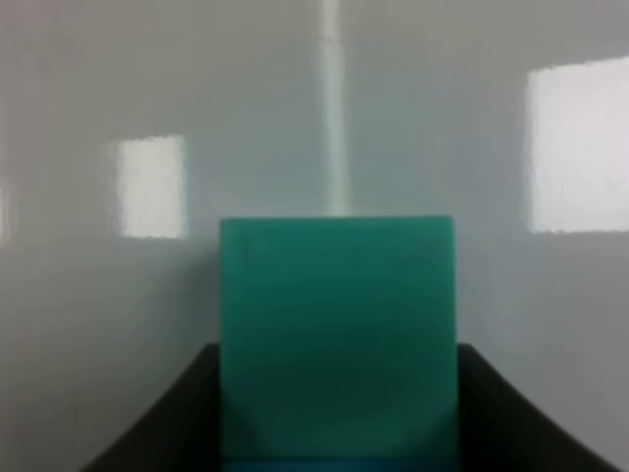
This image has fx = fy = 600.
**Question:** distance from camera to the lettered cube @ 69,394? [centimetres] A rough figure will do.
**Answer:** This photo doesn't show any lettered cube.

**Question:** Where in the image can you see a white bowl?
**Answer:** I don't see the white bowl anywhere in the frame.

